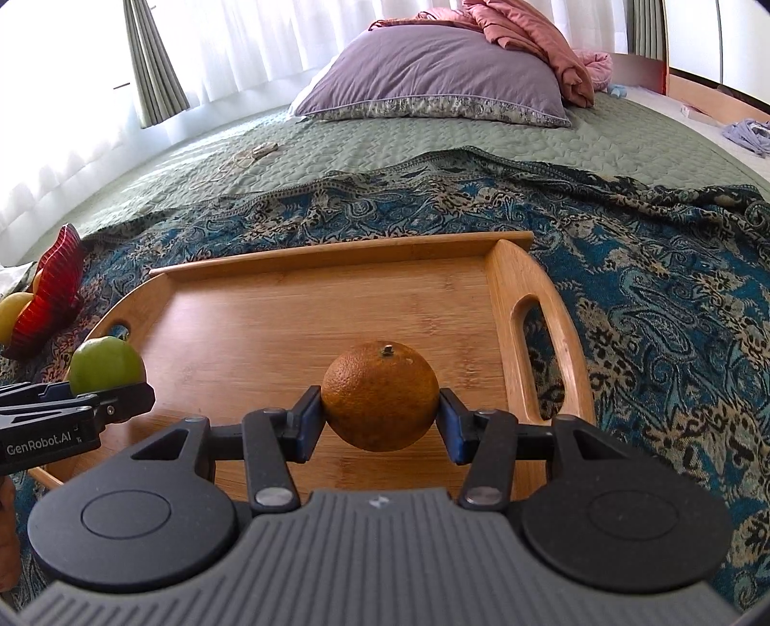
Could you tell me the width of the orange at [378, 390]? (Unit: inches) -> Something like 1.7in.
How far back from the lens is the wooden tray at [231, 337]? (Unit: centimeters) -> I'd say 25.3cm.
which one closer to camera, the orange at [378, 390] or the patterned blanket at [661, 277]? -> That's the orange.
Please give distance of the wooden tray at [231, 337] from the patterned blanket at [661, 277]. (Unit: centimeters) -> About 35.0cm, straight-line.
